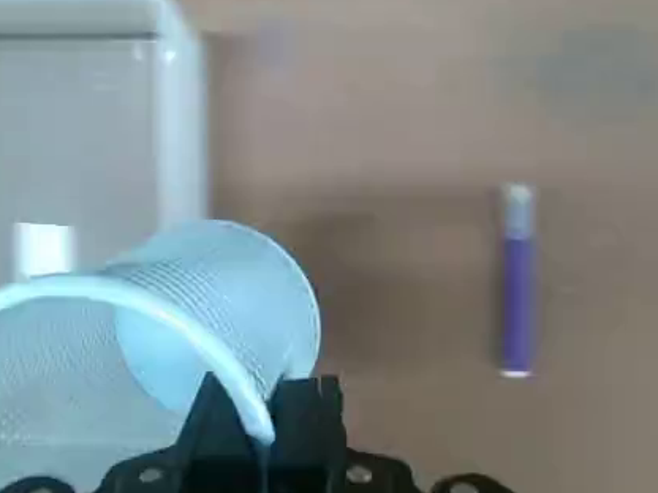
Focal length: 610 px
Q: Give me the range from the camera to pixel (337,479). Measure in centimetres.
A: 10.4 centimetres.
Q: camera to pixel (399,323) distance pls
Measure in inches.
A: 16.8 inches.
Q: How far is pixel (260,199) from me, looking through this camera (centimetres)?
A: 41.1 centimetres.
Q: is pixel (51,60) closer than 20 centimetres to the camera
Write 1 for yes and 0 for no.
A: 0
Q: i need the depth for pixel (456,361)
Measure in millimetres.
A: 433 millimetres.
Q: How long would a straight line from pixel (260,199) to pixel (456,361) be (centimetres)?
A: 17.6 centimetres.
